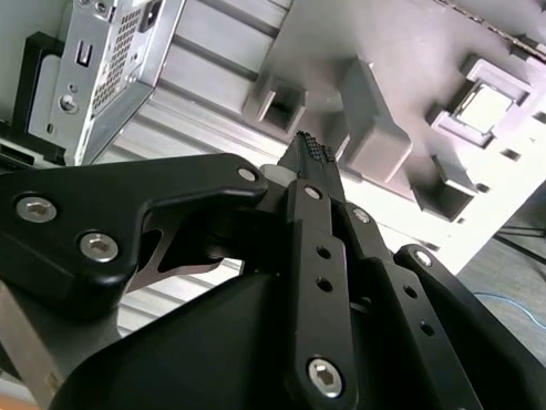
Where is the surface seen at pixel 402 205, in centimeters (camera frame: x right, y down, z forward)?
(12.7, 0.0, 42.8)

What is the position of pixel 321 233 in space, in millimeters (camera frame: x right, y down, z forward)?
(11, 6, 100)

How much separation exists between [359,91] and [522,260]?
1505 mm

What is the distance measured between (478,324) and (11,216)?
0.10 meters

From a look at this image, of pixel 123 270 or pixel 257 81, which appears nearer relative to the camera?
pixel 123 270

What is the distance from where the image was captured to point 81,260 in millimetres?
70

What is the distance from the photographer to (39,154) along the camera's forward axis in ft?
0.72

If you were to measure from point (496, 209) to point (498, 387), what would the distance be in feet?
1.24

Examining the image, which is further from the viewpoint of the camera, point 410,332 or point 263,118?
point 263,118

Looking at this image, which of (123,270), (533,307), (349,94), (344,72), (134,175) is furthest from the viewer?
(533,307)

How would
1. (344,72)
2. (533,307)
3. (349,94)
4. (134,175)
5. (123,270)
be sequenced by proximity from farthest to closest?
(533,307)
(344,72)
(349,94)
(134,175)
(123,270)

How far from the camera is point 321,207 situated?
0.12 m

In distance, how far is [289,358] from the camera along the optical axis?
6.5 centimetres

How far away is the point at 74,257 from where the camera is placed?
0.229 feet

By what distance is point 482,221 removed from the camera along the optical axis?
433 mm

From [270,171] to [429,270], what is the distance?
54mm

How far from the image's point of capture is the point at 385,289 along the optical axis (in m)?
0.09

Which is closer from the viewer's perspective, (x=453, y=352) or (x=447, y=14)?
(x=453, y=352)

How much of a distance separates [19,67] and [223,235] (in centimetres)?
16.1

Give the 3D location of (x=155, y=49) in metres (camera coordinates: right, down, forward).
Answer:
(-0.094, -0.124, 0.345)

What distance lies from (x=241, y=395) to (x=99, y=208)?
0.138 ft

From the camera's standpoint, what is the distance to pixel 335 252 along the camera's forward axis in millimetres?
96

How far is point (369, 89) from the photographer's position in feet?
0.94
